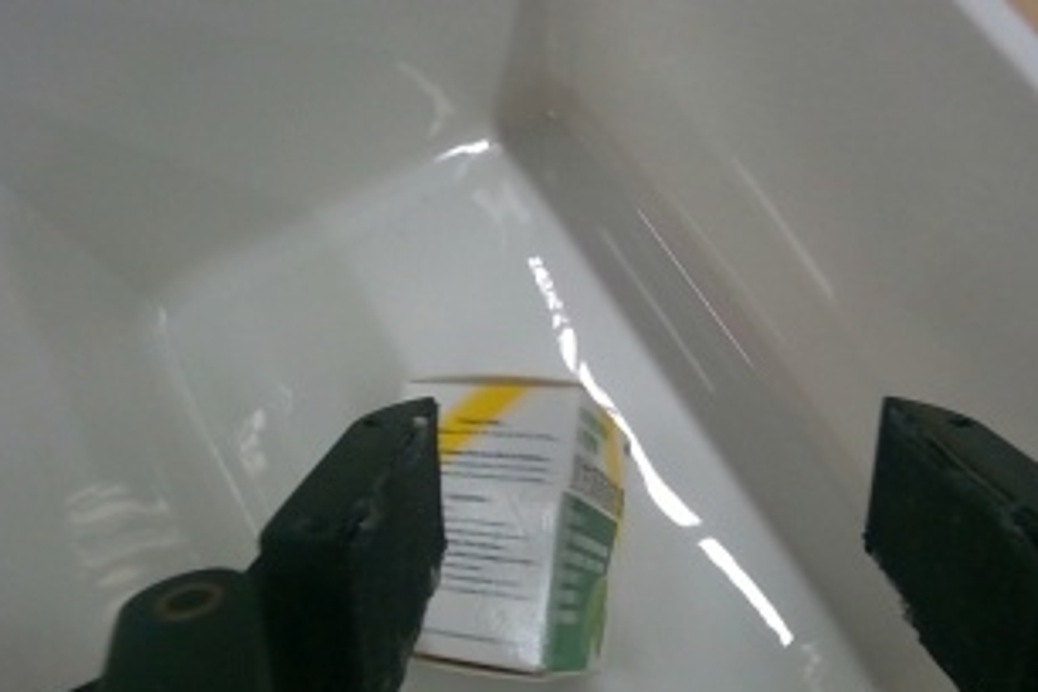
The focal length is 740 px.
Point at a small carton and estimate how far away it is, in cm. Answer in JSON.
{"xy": [530, 524], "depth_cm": 17.5}
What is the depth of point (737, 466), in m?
0.224
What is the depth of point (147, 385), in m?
0.205
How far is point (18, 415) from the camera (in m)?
0.153
